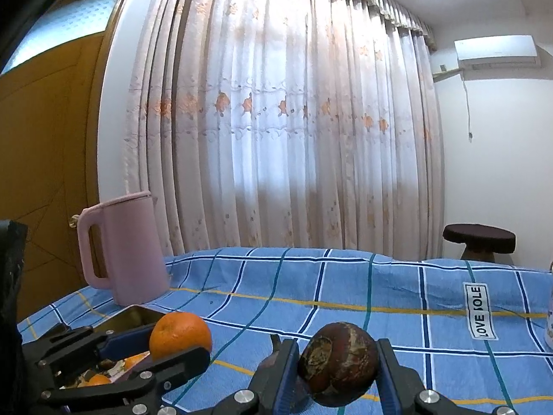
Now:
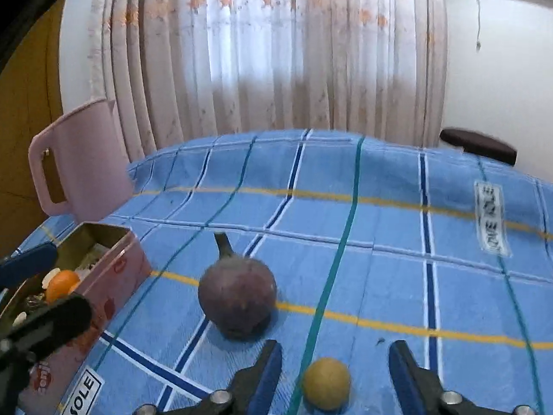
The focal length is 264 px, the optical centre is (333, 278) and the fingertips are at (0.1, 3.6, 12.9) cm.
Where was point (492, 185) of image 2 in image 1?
[478, 284]
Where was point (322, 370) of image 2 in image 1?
out of view
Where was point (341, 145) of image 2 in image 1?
[356, 263]
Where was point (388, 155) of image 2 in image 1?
[394, 270]
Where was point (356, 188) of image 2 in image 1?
[369, 299]
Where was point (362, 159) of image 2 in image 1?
[373, 275]
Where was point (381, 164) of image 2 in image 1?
[388, 278]
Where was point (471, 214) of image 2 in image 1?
[463, 312]
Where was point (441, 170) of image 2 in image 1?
[436, 278]
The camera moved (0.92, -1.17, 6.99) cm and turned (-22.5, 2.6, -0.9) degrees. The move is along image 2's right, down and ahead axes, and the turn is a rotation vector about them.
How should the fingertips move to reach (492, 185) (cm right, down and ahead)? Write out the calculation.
In image 1: (478, 284)
Lens distortion: too large to triangulate
Depth by eye ≈ 24.8 cm
Right of the camera ≈ 18.3 cm
Down from the camera ≈ -10.7 cm
Offset = (right, down, depth) - fingertips = (18.3, -10.7, 24.8) - (0.1, 3.6, 12.9) = (18.2, -14.3, 11.9) cm
Would closing now pinch that exact spot? no
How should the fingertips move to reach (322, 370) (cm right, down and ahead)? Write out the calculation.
In image 1: out of view, so can't triangulate
Depth by eye ≈ 12.5 cm
Right of the camera ≈ -0.5 cm
Down from the camera ≈ 4.6 cm
Offset = (right, down, depth) - fingertips = (-0.5, 4.6, 12.5) - (0.1, 3.6, 12.9) = (-0.6, 1.0, -0.4) cm
Would closing now pinch that exact spot? yes
